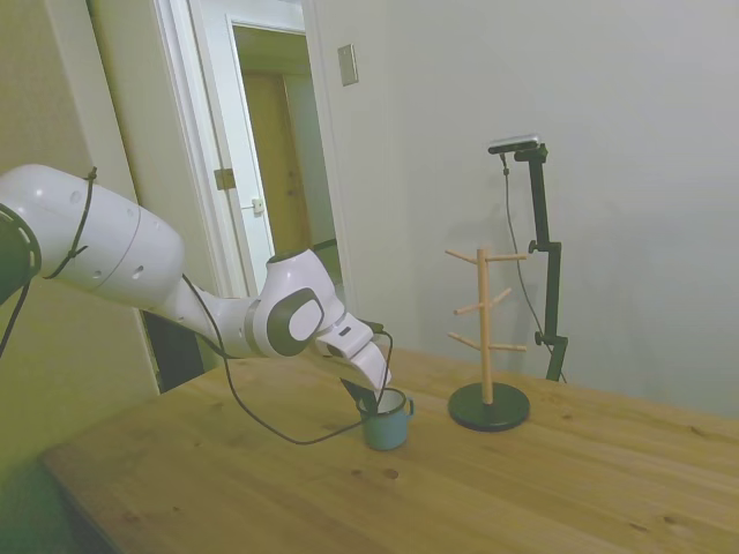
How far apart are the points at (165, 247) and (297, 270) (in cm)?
22.1
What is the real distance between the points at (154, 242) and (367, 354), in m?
0.36
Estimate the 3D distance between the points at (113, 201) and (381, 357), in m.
0.44
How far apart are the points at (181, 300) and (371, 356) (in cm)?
29.4
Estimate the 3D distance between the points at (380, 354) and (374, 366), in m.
0.02
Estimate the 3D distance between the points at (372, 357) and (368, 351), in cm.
1.1
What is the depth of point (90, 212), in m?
0.44
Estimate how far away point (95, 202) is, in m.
0.45
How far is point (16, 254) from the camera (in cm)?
36.6
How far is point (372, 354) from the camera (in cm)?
72.2
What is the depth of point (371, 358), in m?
0.72
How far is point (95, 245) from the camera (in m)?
0.44
